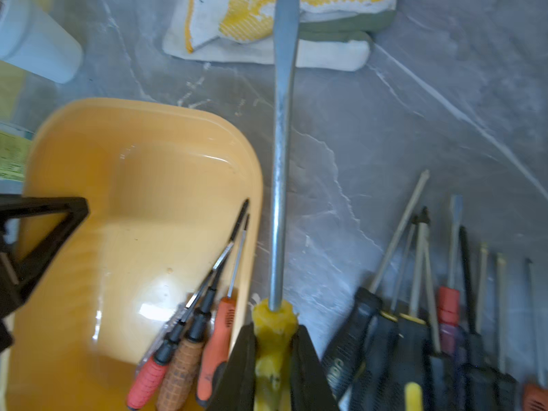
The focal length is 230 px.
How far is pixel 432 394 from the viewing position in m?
0.142

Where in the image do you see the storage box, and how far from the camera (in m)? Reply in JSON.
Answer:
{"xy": [146, 117], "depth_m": 0.180}

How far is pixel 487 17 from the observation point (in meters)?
0.190

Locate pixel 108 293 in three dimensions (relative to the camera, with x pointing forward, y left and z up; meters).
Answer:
(0.220, 0.164, -0.081)

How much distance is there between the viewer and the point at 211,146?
213 mm

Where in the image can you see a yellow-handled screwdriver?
[280,178]

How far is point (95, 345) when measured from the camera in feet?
0.700

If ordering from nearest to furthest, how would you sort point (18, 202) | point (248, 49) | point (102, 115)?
1. point (18, 202)
2. point (102, 115)
3. point (248, 49)

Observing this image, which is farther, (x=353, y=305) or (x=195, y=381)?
(x=195, y=381)

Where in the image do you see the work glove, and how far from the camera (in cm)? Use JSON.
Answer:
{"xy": [253, 35], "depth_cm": 23.0}

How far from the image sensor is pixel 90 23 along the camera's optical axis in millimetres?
350

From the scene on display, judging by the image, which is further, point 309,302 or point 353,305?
point 309,302

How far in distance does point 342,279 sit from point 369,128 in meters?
0.123

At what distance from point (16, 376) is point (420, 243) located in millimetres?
313

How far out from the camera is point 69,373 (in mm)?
192

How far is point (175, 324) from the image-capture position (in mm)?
199

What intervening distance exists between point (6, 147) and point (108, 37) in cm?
19.8

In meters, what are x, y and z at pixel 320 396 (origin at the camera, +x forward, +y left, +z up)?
(0.061, -0.012, -0.047)

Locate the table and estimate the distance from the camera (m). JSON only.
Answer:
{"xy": [431, 107], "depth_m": 0.194}

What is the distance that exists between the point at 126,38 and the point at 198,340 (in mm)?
380

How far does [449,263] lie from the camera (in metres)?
0.175
